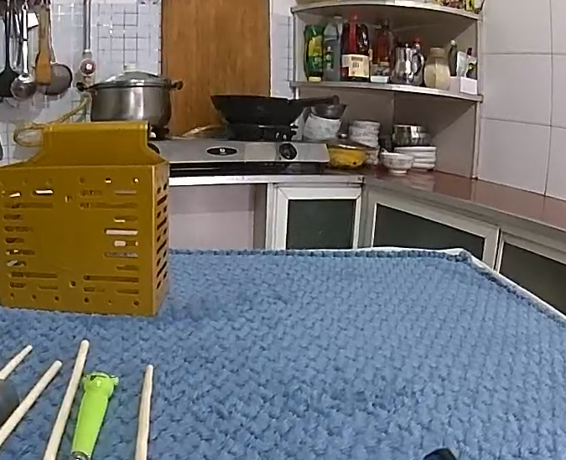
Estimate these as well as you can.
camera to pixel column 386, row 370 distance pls 14.5 inches.
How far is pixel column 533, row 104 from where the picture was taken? 64.9 inches.
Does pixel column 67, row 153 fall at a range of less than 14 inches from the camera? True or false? False.
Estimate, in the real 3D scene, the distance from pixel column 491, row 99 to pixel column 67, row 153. 68.4 inches.
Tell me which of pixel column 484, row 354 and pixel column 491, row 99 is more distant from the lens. Pixel column 491, row 99.
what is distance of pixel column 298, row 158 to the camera 62.1 inches.
